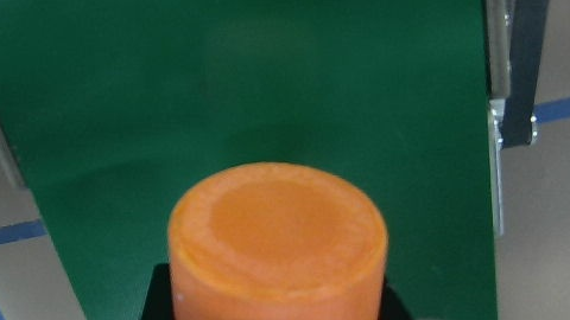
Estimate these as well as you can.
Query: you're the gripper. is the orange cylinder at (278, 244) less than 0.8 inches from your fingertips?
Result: No.
